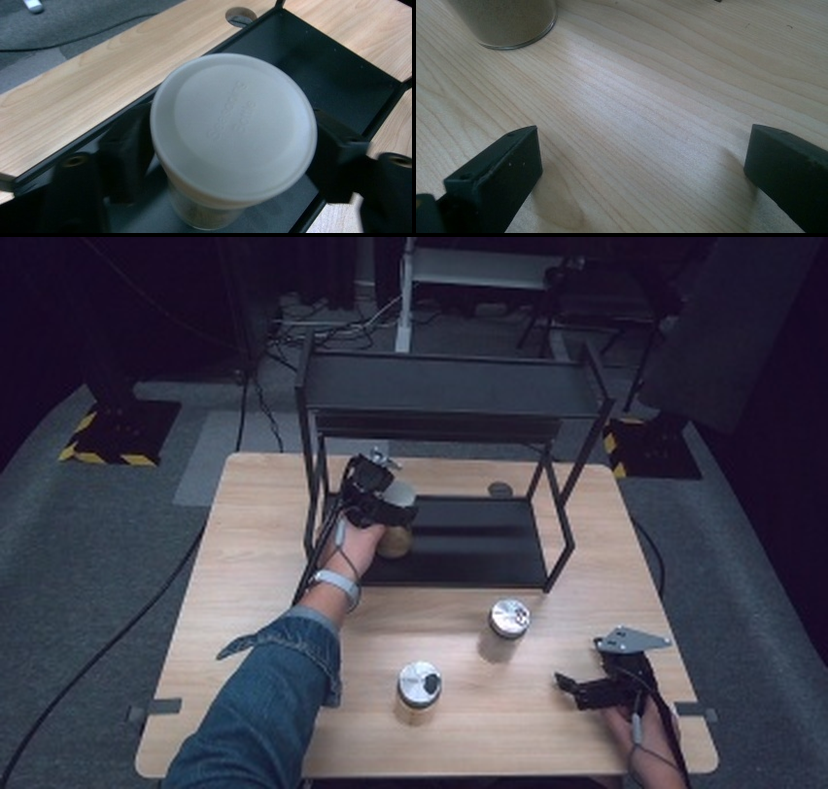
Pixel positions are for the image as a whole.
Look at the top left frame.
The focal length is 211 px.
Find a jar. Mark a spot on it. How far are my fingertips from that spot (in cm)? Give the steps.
Where the fingertips would meet: pixel (225, 128), depth ≈ 11.2 cm
Jar: pixel (228, 141), depth ≈ 7.5 cm
Forward = object depth − fingertip depth = 7.5 − 11.2 = -3.7 cm
Right of the fingertips ≈ -0.2 cm
Down from the fingertips ≈ 0.2 cm
Straight-line distance = √(forward² + right² + down²) = √((-3.7)² + (-0.2)² + 0.2²) = 3.7 cm
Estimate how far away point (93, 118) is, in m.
0.23
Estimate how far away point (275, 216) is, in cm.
18.3
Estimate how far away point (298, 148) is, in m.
0.07
